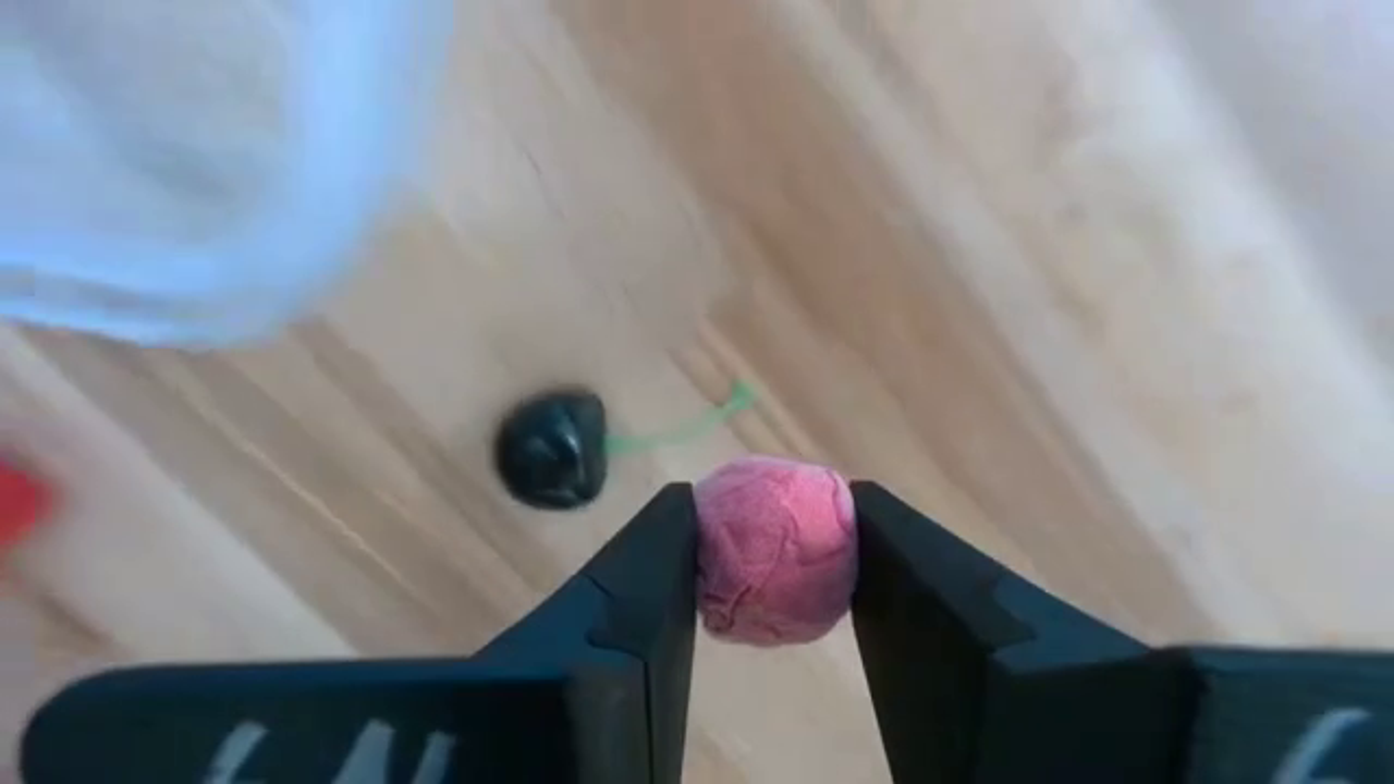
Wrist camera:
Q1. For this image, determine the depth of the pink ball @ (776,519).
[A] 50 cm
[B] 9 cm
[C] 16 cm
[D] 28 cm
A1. B

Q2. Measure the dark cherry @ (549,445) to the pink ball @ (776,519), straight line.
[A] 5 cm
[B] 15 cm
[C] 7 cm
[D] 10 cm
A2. C

